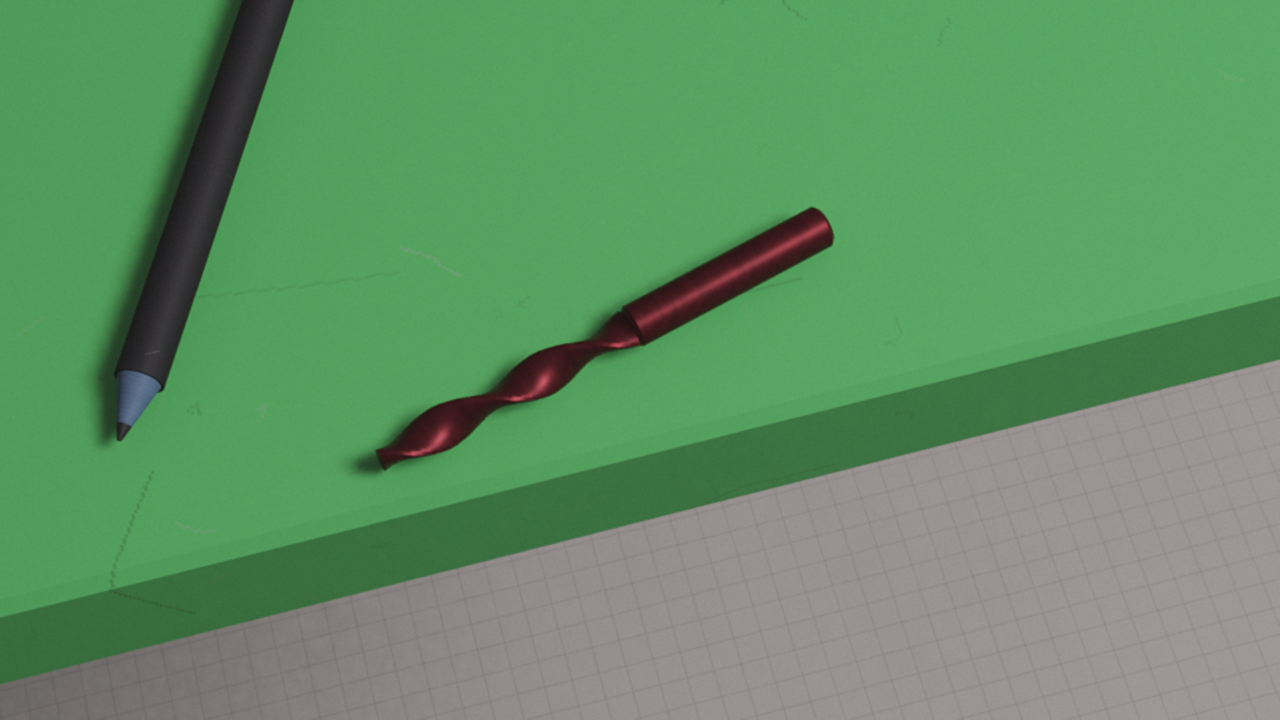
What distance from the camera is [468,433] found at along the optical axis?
38.7 centimetres

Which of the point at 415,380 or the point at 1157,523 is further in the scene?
the point at 1157,523

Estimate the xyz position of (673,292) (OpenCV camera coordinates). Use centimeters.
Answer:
(0.5, -1.0, 39.1)

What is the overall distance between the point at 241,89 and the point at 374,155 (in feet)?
0.077

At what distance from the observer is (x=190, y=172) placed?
402 millimetres

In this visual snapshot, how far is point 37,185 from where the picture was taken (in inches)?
16.14

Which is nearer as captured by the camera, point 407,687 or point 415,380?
point 415,380

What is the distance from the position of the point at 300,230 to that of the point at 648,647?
81.8 cm

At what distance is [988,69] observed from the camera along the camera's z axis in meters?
0.415

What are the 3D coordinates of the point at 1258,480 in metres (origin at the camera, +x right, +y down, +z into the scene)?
(0.297, 0.058, 1.236)

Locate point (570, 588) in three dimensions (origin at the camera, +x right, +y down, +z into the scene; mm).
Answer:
(-33, 108, 1220)

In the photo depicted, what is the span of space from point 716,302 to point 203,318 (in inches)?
3.13

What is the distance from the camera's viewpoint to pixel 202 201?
1.310ft

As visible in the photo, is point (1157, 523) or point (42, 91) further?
point (1157, 523)

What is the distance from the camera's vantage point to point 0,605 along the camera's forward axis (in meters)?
0.380

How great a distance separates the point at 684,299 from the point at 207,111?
8.3 cm

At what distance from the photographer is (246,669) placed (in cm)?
120.7

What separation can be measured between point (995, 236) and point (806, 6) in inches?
2.03

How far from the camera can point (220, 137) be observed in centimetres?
40.4

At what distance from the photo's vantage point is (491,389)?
38.9 centimetres
